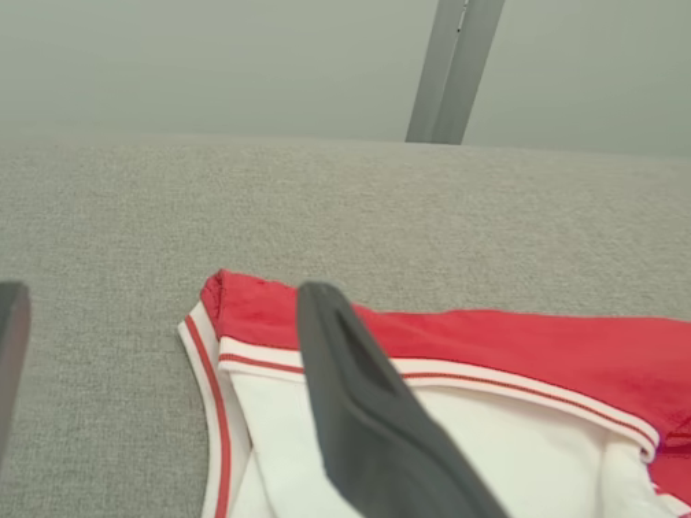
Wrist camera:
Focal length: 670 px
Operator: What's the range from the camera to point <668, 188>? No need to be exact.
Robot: 54 cm
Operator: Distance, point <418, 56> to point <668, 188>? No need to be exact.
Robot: 38 cm
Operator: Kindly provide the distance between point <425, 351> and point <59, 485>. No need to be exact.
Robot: 15 cm
